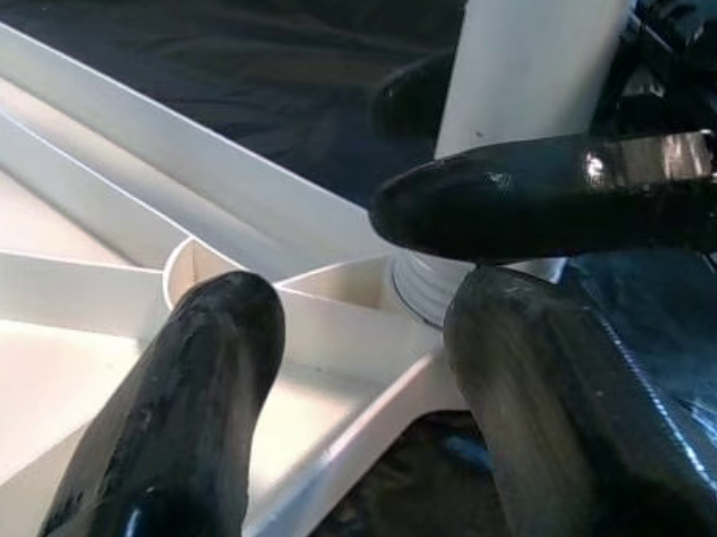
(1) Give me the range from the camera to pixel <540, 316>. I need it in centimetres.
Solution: About 7.6 centimetres.
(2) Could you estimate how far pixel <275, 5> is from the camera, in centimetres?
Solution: Its depth is about 43.3 centimetres.
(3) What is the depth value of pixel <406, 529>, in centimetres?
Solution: About 16.0 centimetres from the camera.
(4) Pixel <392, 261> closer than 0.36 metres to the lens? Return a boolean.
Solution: true
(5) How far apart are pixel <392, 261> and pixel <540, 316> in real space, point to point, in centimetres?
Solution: Estimated: 11.6 centimetres.
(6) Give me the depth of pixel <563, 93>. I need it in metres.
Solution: About 0.146 metres from the camera.
